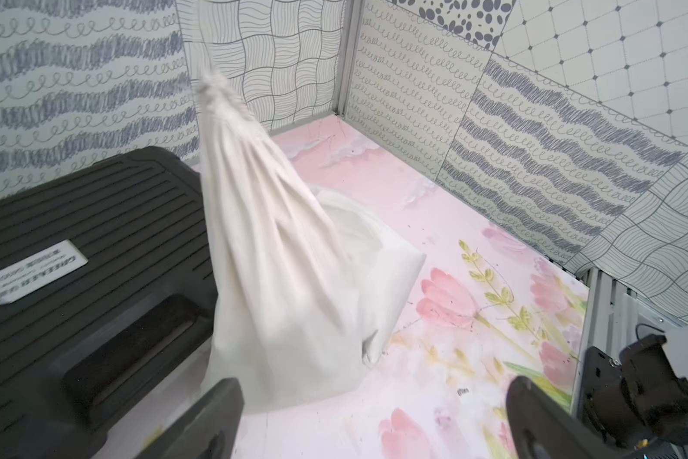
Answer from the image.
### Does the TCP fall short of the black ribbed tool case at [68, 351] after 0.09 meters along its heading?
Yes

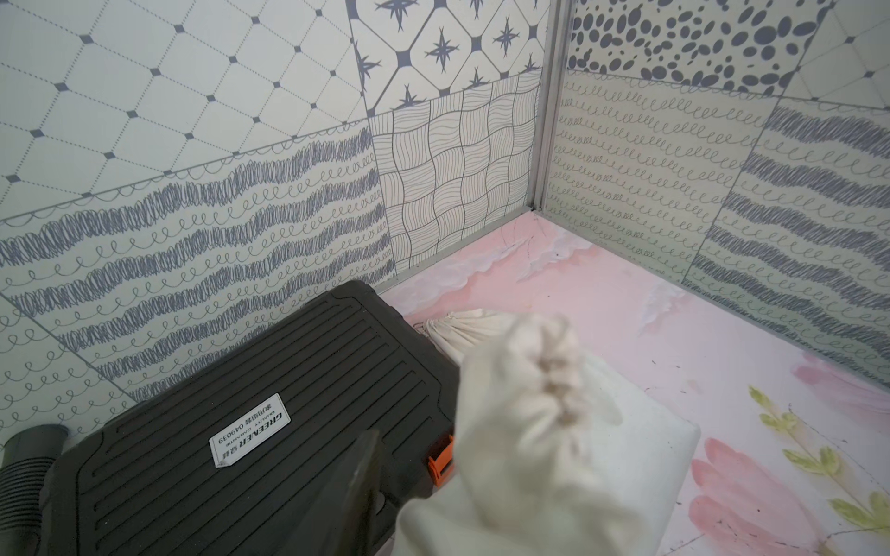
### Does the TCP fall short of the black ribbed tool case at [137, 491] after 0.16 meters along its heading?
No

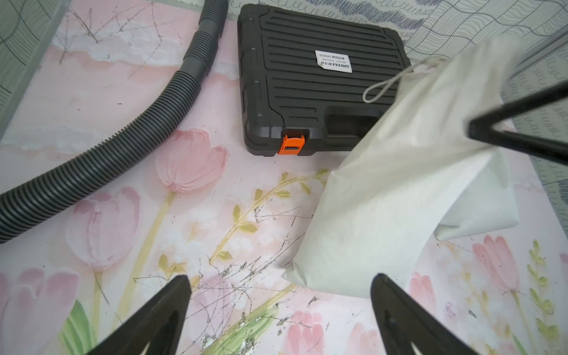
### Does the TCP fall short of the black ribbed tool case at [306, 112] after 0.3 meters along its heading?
No

